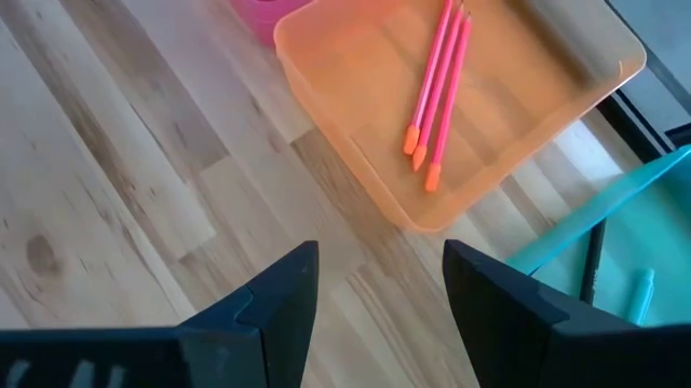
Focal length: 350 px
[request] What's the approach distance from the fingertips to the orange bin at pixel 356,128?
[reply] 21.6 centimetres or so.
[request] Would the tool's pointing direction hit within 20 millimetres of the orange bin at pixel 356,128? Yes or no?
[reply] Yes.
